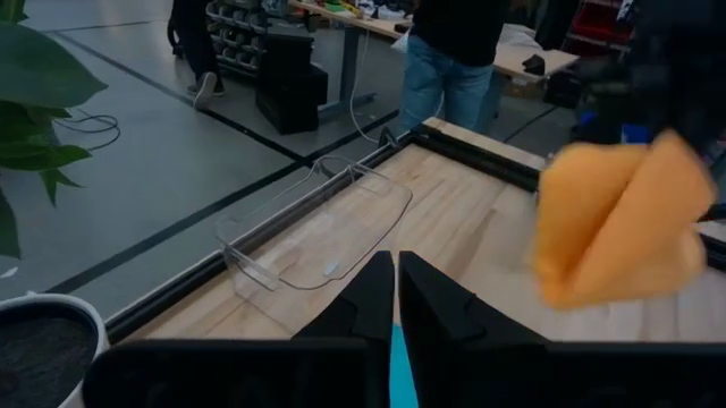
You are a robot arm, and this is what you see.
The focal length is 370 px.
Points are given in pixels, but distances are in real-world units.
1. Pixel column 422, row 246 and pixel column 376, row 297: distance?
55.0 centimeters
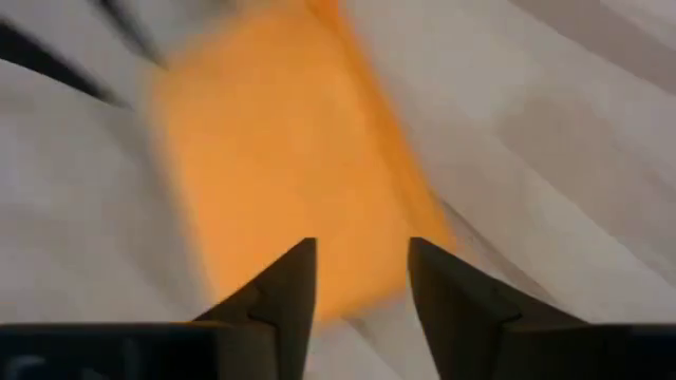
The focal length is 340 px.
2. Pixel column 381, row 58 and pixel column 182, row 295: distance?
20.9 centimeters
